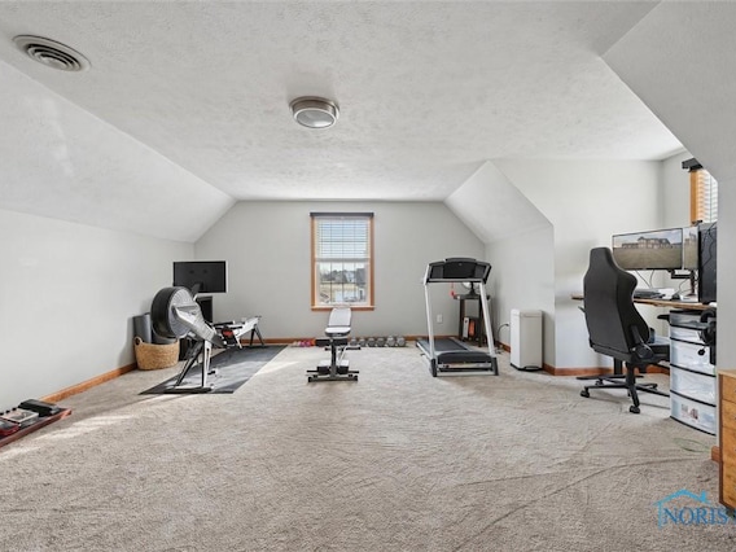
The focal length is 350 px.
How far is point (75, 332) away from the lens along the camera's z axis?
358 cm

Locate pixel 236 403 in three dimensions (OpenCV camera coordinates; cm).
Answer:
(-116, 114, 317)

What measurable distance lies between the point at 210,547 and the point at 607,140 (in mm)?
4135

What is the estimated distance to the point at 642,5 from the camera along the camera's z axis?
158 centimetres

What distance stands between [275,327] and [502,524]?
495 centimetres

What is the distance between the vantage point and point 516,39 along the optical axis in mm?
1823

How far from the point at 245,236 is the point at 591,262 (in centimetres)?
500

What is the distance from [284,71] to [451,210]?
432cm

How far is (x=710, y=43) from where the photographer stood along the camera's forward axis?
1527 mm

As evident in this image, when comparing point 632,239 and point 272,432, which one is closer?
point 272,432

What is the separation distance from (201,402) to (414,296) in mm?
3707

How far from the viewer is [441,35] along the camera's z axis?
179cm

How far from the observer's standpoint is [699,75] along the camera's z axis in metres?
1.66

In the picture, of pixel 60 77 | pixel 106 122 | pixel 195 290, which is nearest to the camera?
pixel 60 77

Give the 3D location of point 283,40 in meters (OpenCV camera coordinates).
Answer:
(-0.44, -1.22, 1.84)

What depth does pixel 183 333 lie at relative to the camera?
3440 millimetres

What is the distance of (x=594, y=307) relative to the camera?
9.95 ft

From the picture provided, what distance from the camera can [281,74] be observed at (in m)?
2.16

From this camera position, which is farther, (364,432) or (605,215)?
(605,215)

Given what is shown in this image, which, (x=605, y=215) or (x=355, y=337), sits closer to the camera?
(x=605, y=215)

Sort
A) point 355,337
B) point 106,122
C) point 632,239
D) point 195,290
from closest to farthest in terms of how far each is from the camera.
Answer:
point 106,122
point 632,239
point 195,290
point 355,337

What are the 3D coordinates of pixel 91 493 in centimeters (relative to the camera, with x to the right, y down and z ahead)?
(-142, 112, 186)

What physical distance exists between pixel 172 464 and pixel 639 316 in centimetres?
353
